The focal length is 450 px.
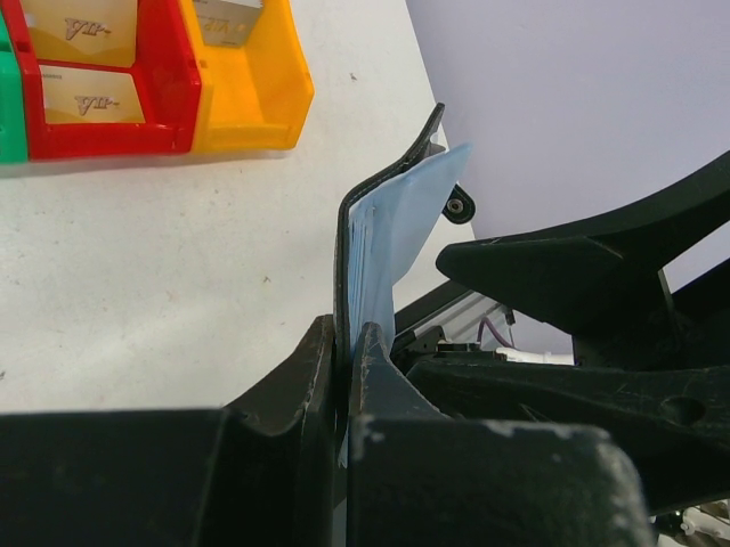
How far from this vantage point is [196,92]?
1.178ft

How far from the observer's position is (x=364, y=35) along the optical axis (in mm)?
628

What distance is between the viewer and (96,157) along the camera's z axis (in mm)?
345

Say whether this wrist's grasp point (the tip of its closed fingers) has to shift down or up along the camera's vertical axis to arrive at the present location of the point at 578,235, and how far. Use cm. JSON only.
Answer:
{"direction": "up", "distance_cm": 3.5}

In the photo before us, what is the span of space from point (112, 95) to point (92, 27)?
50 mm

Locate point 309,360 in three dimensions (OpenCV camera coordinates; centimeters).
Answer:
(-1.2, 1.9, 10.4)

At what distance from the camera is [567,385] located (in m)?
0.133

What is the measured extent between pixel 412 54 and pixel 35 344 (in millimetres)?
638

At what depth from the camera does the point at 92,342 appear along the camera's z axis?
0.352 m

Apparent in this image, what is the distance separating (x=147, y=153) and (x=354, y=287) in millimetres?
313

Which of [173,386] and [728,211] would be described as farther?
[173,386]

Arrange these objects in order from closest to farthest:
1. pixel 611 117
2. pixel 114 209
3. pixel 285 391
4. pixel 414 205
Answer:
1. pixel 285 391
2. pixel 414 205
3. pixel 114 209
4. pixel 611 117

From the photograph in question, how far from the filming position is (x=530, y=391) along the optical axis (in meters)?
0.137

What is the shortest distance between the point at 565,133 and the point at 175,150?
548mm

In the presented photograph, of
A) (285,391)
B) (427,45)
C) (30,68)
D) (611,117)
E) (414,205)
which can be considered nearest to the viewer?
(285,391)

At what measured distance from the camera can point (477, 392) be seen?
0.145 meters

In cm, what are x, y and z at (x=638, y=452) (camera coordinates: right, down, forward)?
(8.2, 5.2, 13.2)

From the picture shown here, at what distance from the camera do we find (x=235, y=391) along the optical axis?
43.2 centimetres

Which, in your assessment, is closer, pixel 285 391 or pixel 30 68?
pixel 285 391

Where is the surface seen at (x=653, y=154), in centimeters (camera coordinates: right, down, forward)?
(39.1, -16.7, 59.7)

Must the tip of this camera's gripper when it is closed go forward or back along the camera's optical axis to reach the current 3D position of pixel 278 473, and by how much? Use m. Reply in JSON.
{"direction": "back", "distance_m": 0.100}

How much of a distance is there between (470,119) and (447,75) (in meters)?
0.083

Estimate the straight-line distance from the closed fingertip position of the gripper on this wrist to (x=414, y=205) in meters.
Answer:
0.068

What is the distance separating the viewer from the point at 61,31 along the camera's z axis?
0.343 m

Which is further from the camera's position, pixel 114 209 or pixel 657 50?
pixel 657 50

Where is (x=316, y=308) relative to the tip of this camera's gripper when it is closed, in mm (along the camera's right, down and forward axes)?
(-48, 17, 364)

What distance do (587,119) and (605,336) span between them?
1.801ft
